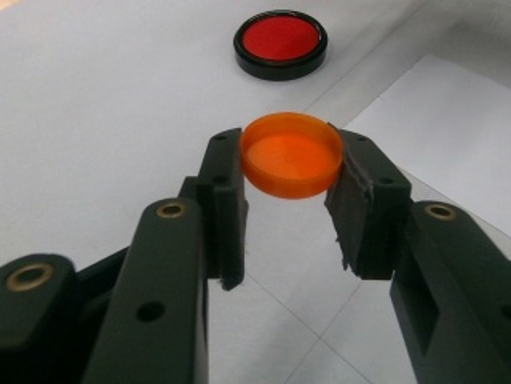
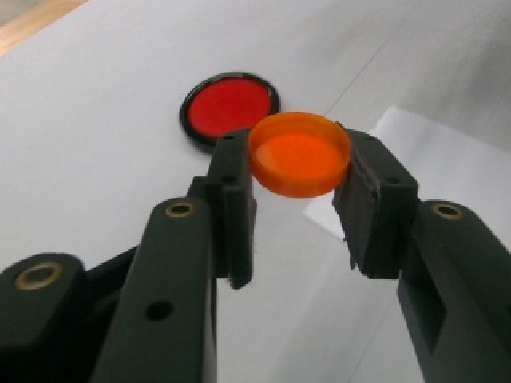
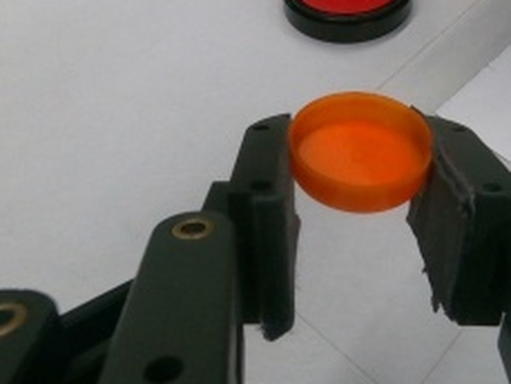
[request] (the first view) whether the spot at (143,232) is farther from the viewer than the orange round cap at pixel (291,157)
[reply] nope
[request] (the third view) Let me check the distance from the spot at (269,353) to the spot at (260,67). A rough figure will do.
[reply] 5 inches
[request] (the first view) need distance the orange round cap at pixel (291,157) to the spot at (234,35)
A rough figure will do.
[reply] 8 inches
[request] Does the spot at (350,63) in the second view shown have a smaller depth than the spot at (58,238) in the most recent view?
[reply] nope
